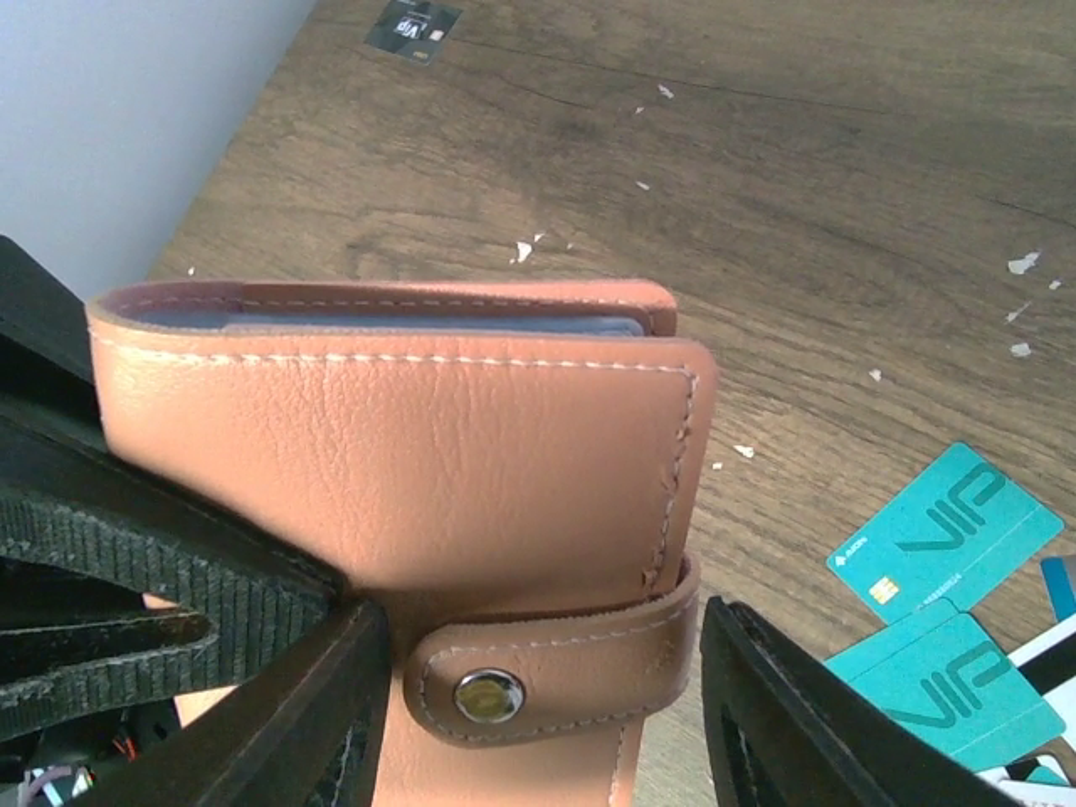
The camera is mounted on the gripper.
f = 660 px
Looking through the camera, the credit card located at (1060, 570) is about 11.0 inches away.
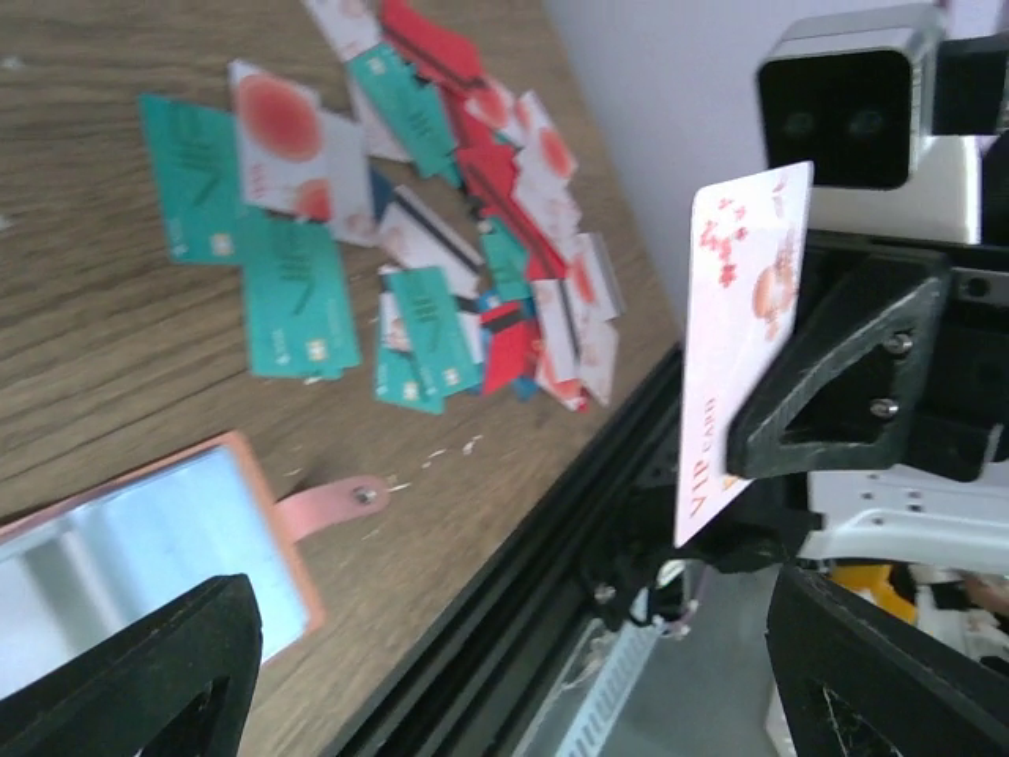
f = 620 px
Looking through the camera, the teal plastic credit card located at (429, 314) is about 16.2 inches away.
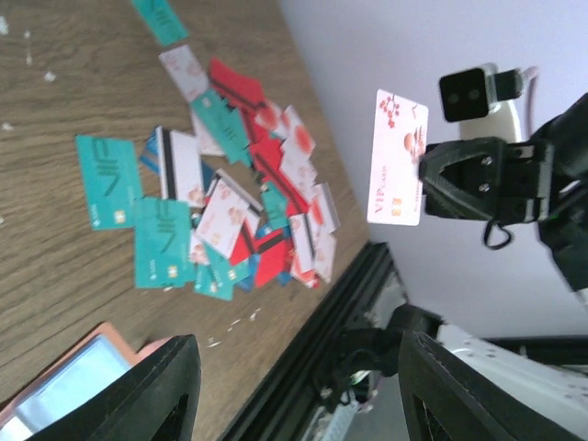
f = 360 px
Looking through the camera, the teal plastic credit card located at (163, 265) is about 13.9 inches away.
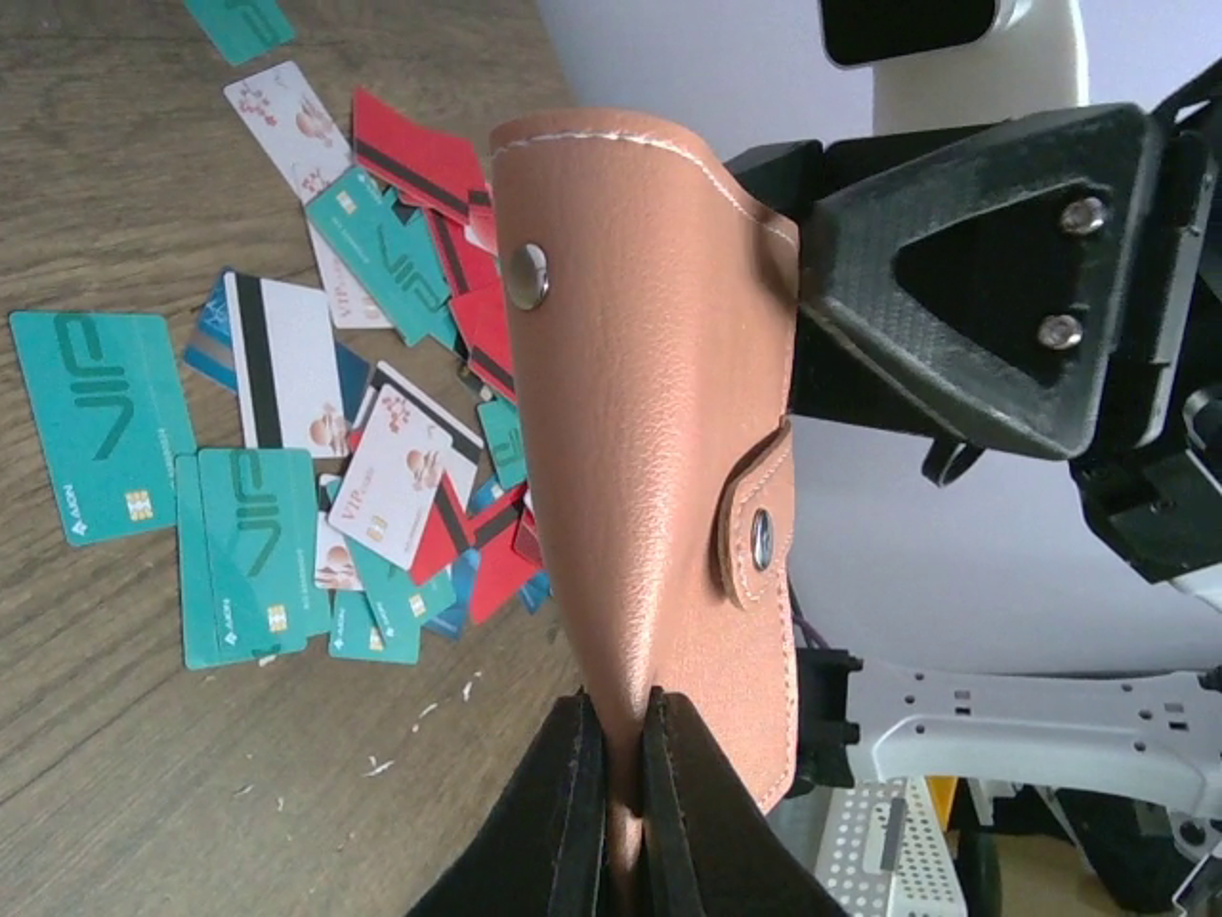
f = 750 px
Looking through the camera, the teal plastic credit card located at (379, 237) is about 16.3 inches away.
